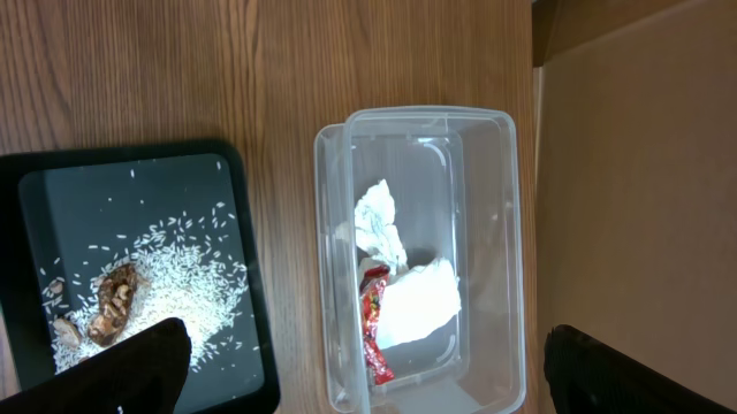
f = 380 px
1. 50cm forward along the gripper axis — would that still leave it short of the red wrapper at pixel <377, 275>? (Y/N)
N
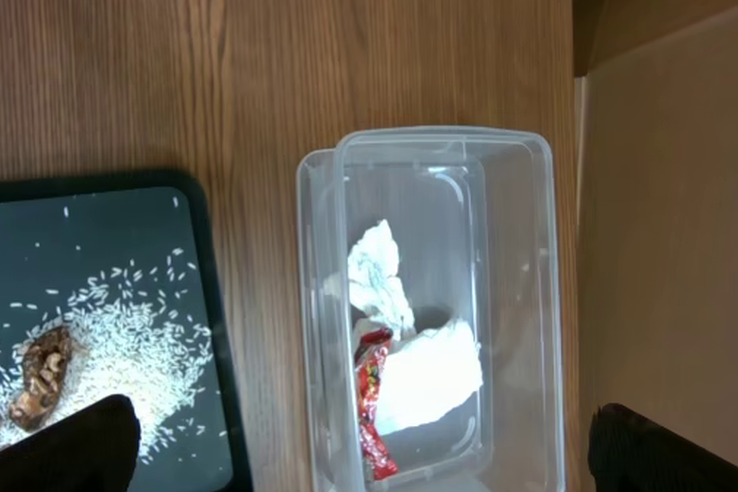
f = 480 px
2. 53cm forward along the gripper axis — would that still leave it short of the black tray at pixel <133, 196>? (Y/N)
N
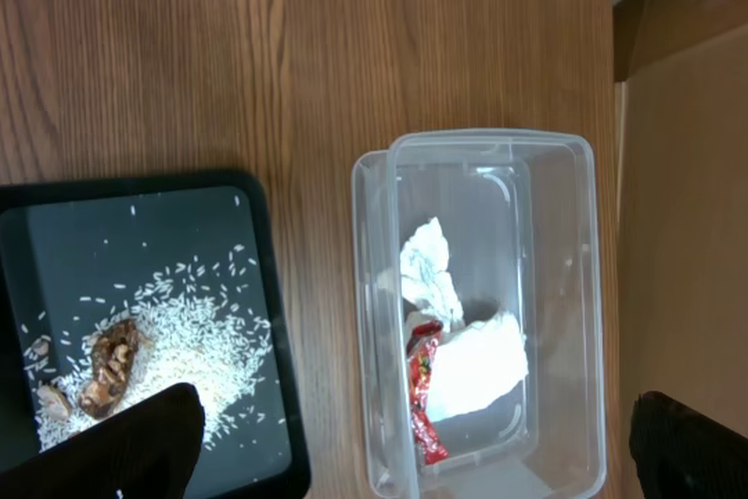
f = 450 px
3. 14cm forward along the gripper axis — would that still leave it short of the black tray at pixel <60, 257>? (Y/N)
Y
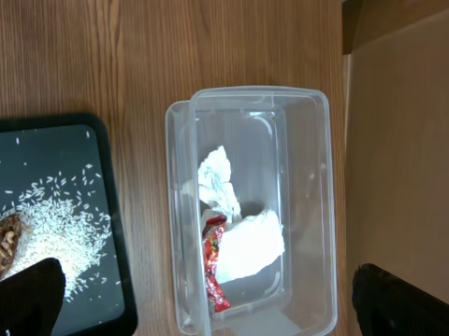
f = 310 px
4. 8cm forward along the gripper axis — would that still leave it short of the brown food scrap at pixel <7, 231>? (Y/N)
Y
